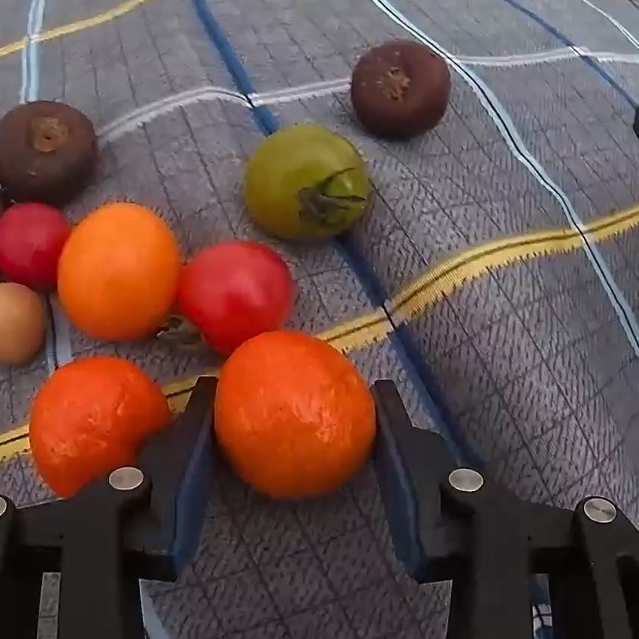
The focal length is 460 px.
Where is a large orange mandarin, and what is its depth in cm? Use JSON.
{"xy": [293, 414], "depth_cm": 9.2}
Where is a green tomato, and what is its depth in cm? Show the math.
Position in the image: (306, 177)
Endpoints: (244, 181), (369, 181)
Span in pixels = 369 − 244 = 125 px
Physical span ≈ 3.7 cm
Distance from the camera = focal length × physical span / span in pixels = 460 × 3.7 / 125 = 13.6 cm
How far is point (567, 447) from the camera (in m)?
0.103
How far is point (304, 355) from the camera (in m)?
0.102
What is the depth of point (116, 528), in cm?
6.2
